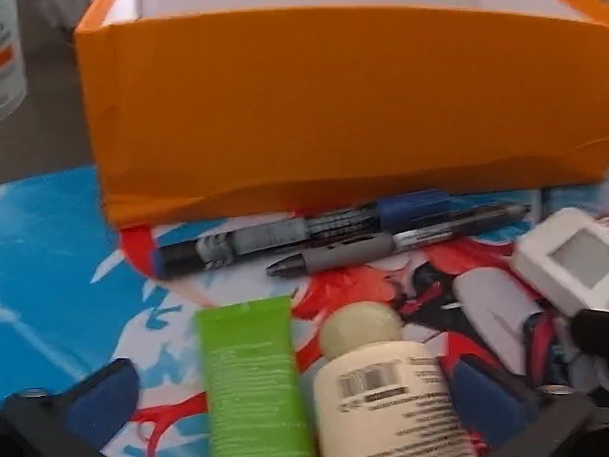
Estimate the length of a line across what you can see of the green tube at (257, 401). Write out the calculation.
Actual span ≈ 3.2 cm
Endpoints: (208, 406), (302, 397)
Span in pixels = sqrt((302 - 208)^2 + (406 - 397)^2) = 94 px
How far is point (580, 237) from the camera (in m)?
0.214
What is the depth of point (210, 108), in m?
0.203
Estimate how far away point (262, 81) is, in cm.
19.9
